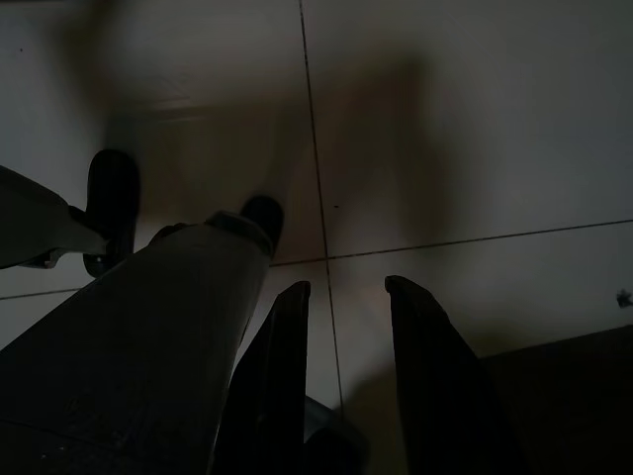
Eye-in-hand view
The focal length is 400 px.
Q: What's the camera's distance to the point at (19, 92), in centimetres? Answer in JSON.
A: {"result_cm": 58.8}
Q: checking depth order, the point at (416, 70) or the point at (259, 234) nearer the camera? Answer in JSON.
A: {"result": "point at (259, 234)"}
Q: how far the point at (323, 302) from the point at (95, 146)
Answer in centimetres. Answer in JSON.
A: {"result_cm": 43.1}
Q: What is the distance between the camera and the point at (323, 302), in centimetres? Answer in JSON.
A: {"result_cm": 65.7}
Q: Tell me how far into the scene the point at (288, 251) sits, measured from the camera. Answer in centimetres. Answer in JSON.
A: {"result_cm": 64.7}
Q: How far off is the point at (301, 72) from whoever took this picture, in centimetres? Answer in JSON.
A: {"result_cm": 60.9}
